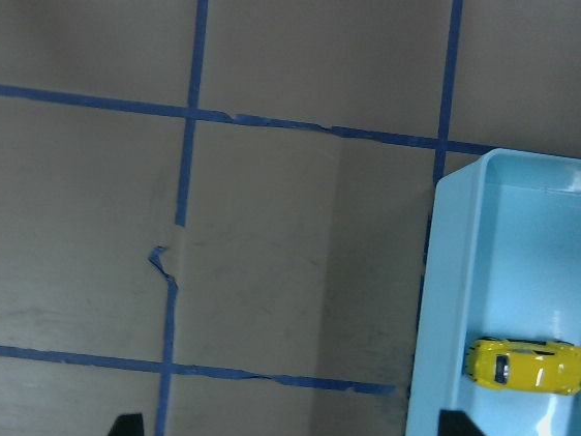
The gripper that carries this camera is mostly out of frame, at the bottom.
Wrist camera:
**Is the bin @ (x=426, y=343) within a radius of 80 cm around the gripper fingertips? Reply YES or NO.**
YES

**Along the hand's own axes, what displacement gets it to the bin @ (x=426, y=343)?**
right 14.5 cm / down 5.3 cm / forward 27.0 cm

